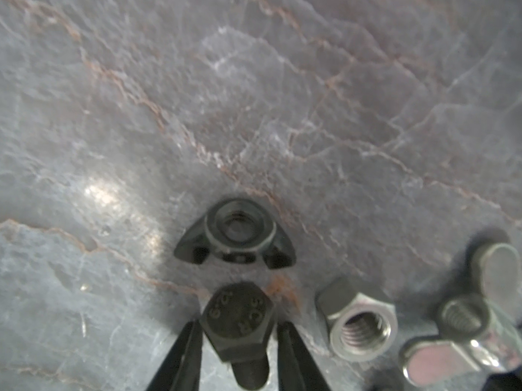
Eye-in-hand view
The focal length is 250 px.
### Give the sideways, vertical and forward/back distances from the fingertips to the silver hex nut at <359, 327>.
Right by 4.4 cm; up by 0.9 cm; back by 0.3 cm

### Compute the displacement from the fingertips to the black wing nut at <234, 235> in the end-effector frame.
Left by 0.0 cm; up by 4.6 cm; back by 0.3 cm

### How far must the end effector travel sideways and vertically to aim directly at the silver wing nut at <469, 335>?
Right by 7.8 cm; up by 1.2 cm

### how far the black screw from gripper fingers
1.8 cm

